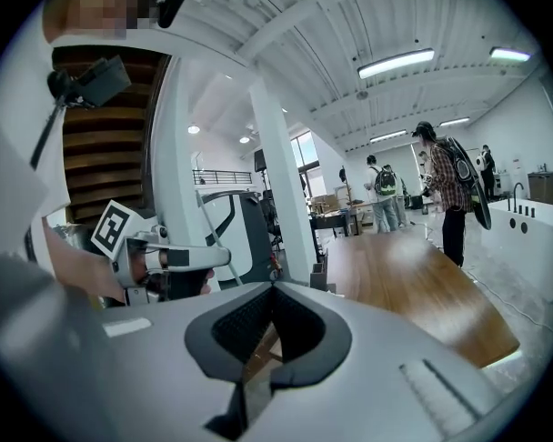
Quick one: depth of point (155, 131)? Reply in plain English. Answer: I'd estimate 3.9 ft.
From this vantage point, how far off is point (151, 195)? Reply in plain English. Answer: The depth is 5.4 ft.
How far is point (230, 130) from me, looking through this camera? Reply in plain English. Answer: Around 18.3 ft.
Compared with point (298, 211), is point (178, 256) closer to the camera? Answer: yes
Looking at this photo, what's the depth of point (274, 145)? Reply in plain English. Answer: Somewhere near 4.0 ft.
